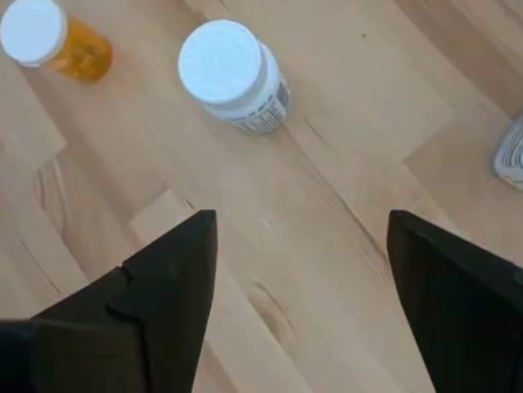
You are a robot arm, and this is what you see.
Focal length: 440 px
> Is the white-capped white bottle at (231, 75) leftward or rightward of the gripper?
I'd say left.
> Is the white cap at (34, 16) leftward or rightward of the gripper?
I'd say left.
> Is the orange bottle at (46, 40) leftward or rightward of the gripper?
I'd say left.
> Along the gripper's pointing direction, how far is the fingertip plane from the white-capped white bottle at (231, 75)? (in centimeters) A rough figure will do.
The white-capped white bottle at (231, 75): 12 cm.
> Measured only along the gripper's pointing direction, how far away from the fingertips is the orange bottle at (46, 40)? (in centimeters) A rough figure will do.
Approx. 19 cm.
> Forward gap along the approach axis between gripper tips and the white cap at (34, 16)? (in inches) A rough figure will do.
The white cap at (34, 16): 8 in.
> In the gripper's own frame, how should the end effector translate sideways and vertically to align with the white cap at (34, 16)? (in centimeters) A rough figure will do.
You'd move 16 cm left and 4 cm up.
